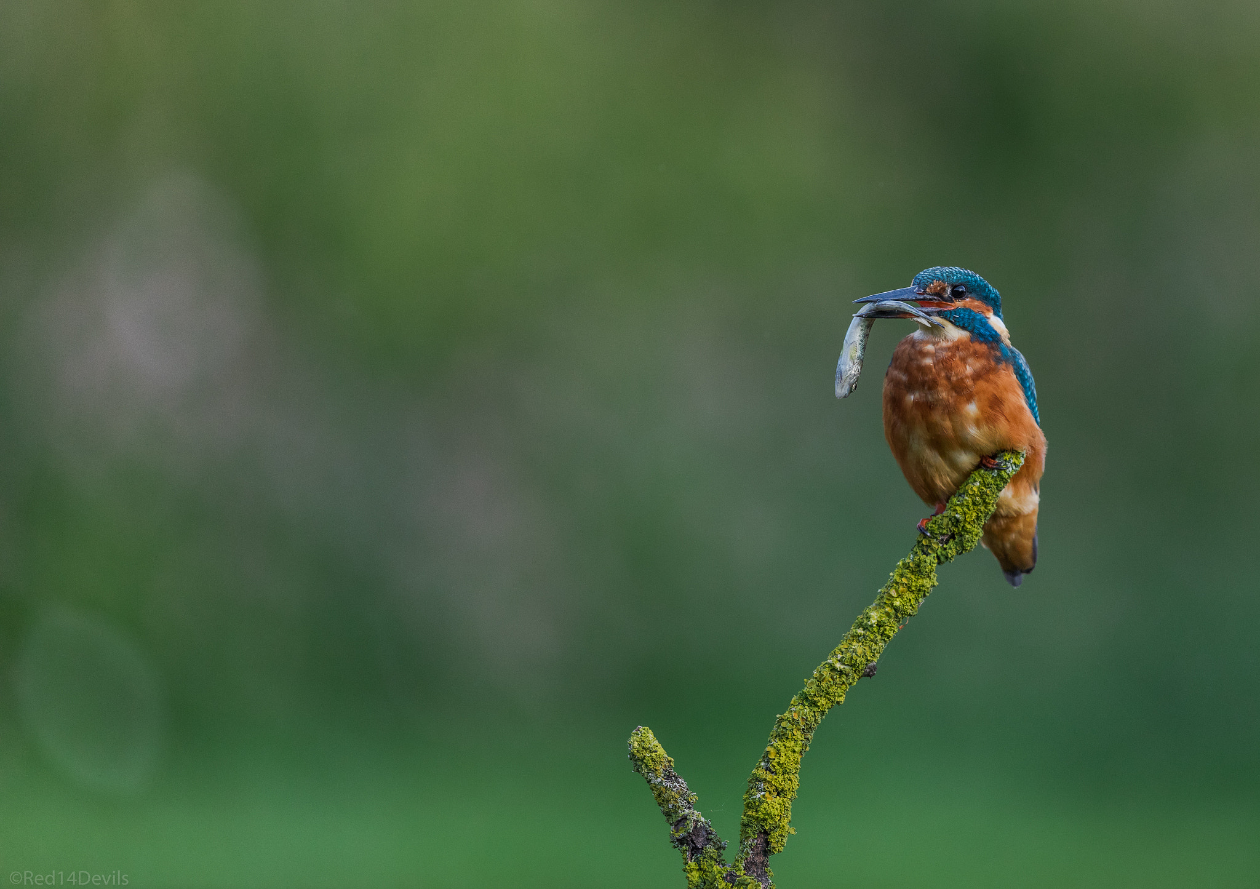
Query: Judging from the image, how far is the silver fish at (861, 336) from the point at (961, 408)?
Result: 9.6 cm
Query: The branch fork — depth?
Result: 61.7 cm
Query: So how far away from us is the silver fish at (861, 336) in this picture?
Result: 72.9 cm
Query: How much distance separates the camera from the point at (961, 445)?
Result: 80.6 cm
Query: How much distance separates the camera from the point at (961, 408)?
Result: 79.9 cm
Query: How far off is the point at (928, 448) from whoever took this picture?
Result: 81.6 cm
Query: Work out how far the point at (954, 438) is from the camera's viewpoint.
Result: 80.4 cm
